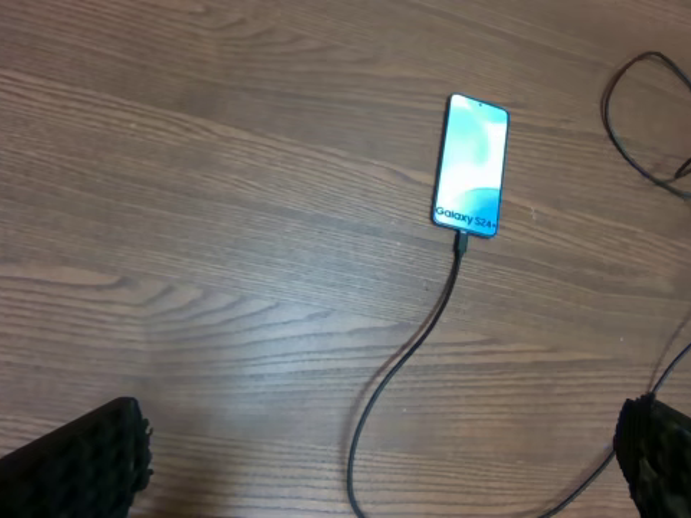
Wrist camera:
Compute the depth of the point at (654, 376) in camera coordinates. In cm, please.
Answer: approx. 51.6cm
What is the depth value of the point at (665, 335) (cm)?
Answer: approx. 53.1cm
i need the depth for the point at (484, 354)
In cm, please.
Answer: approx. 47.2cm
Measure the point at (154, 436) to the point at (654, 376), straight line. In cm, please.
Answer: approx. 52.8cm
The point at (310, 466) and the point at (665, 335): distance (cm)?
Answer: approx. 43.9cm
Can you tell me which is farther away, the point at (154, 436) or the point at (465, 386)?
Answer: the point at (465, 386)
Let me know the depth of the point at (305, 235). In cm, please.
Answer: approx. 45.4cm
